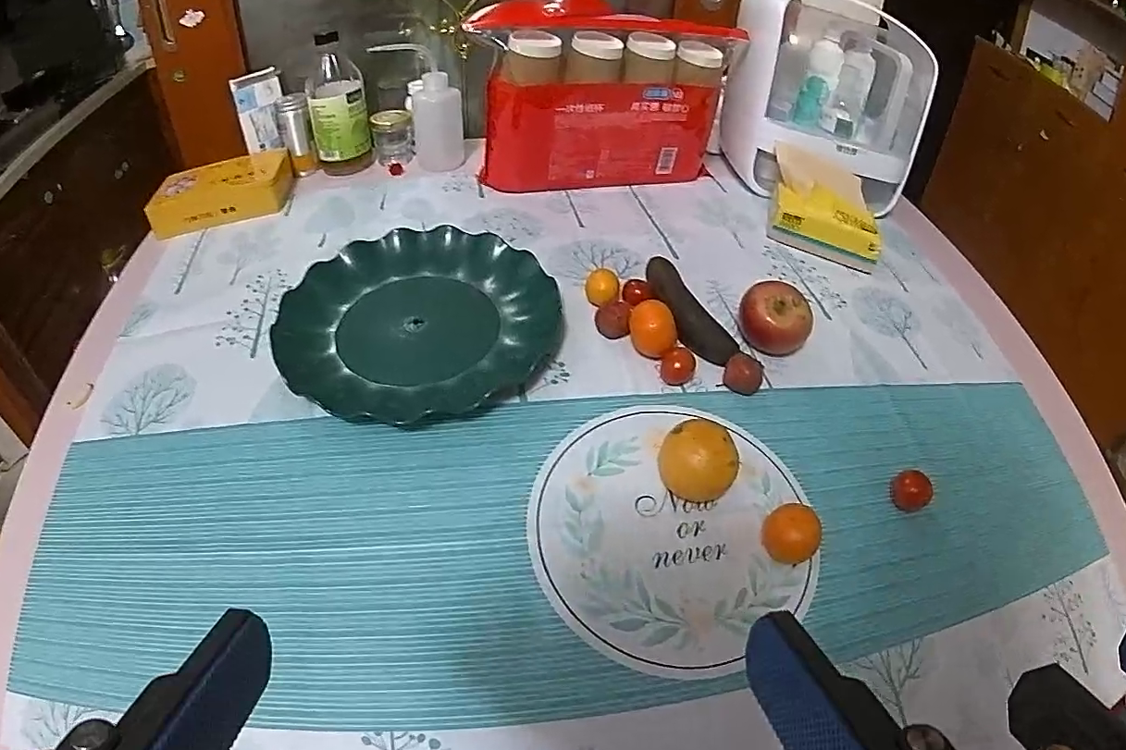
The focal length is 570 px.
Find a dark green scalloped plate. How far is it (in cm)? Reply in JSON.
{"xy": [358, 375], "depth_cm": 44.2}
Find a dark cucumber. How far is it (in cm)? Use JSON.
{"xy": [691, 321], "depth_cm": 44.7}
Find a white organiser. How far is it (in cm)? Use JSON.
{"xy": [830, 88], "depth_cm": 54.7}
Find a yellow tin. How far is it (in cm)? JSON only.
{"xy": [219, 194], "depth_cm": 58.0}
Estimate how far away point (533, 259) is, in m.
0.495
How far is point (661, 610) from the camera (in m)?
0.333
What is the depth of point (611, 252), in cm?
55.0
